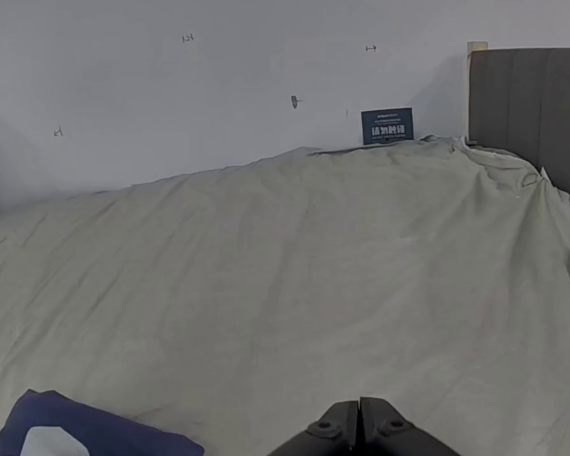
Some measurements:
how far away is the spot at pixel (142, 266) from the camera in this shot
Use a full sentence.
The camera is separated from the spot at pixel (142, 266) by 0.642 m.
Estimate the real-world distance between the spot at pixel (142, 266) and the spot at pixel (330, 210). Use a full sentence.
The direct distance between the spot at pixel (142, 266) and the spot at pixel (330, 210) works out to 0.368 m.
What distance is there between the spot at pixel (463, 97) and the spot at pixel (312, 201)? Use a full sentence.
The distance separating the spot at pixel (463, 97) and the spot at pixel (312, 201) is roughly 0.787 m.
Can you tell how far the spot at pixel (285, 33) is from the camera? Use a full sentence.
The spot at pixel (285, 33) is at a depth of 1.098 m.
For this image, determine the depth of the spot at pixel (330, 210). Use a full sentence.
The camera sees the spot at pixel (330, 210) at a depth of 0.691 m.
